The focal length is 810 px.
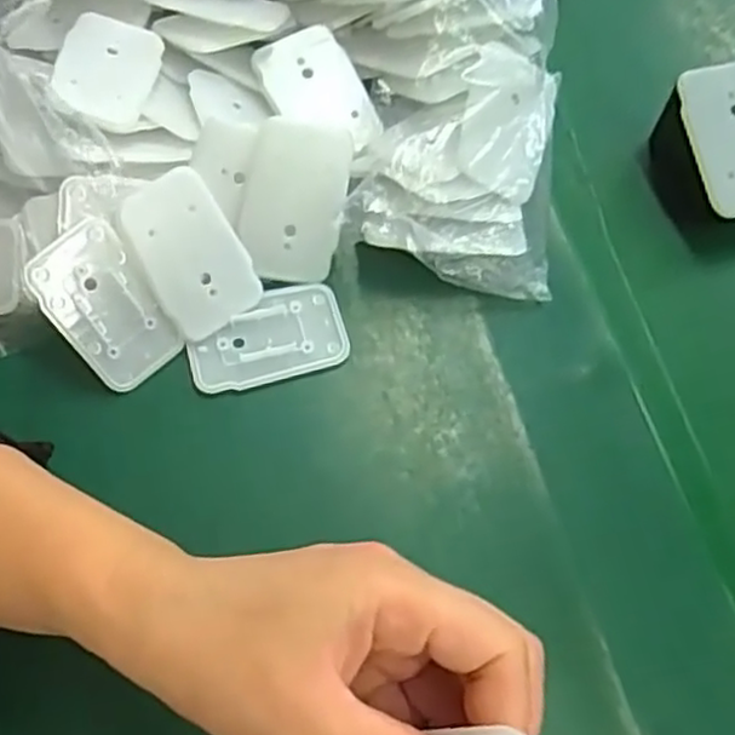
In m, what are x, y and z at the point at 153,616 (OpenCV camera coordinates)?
(-0.060, 0.070, 0.217)

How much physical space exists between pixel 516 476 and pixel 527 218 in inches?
4.47

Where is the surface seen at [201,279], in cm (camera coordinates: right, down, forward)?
(-7.4, -3.8, 34.8)

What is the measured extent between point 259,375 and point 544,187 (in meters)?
0.15

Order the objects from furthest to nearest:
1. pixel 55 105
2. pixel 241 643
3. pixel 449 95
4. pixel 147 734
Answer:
pixel 449 95 > pixel 55 105 > pixel 147 734 > pixel 241 643

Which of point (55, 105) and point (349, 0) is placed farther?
point (349, 0)

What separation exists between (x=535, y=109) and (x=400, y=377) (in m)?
0.13

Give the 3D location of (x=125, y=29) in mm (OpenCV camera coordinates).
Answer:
(-114, -158, 369)

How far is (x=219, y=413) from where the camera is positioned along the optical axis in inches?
13.58

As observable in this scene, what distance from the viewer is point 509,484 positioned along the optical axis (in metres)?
0.34

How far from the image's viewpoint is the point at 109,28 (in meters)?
0.37

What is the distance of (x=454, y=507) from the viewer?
1.109 ft

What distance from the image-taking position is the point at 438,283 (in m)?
0.38

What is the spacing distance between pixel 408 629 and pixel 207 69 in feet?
0.93

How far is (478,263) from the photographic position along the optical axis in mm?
364

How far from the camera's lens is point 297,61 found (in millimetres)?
390

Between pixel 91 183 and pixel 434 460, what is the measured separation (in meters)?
0.19

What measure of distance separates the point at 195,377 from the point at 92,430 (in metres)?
0.05

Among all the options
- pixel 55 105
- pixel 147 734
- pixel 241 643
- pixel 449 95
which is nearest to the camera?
pixel 241 643

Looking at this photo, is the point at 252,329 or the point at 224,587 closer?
the point at 224,587

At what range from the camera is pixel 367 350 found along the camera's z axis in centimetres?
36.0

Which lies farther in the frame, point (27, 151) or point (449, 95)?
point (449, 95)

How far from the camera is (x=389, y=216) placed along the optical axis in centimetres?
34.9
